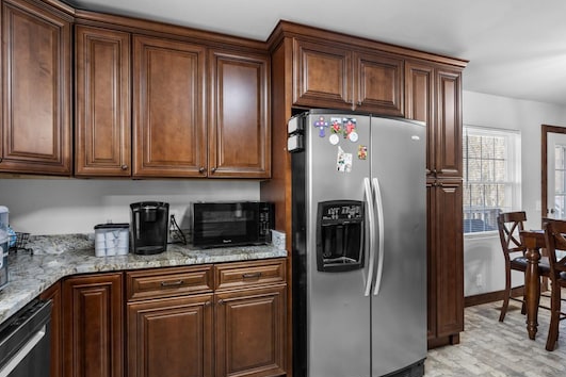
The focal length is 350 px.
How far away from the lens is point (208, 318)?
211cm

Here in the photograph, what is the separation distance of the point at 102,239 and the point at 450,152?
263 centimetres

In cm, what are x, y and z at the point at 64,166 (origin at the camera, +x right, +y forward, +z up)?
(-128, 212, 12)

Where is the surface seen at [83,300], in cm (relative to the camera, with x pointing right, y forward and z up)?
(-106, 189, -60)

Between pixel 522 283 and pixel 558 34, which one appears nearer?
pixel 558 34

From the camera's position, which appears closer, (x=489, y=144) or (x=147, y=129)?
(x=147, y=129)

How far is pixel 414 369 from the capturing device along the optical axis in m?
2.35

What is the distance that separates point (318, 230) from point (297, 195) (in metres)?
0.28

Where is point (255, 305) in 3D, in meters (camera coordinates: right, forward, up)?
(-0.17, 2.22, -0.75)

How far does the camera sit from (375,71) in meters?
2.56

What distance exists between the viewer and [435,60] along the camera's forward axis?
2.77 metres

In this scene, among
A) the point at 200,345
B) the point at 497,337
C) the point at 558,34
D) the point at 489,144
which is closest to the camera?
the point at 200,345

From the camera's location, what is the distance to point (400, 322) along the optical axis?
7.45ft

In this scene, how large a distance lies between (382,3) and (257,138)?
3.83 feet

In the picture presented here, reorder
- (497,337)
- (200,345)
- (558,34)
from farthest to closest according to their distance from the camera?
(497,337) → (558,34) → (200,345)

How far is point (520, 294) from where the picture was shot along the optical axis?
4.07 meters

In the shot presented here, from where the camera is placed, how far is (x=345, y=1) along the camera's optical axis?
2.06m

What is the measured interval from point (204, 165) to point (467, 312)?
3120 millimetres

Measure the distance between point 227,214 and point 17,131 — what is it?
1229mm

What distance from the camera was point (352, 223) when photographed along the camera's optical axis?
2.14 meters

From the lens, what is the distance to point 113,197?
2.57 metres

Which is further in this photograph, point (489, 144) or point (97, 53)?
point (489, 144)

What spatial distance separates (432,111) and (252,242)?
5.77 feet
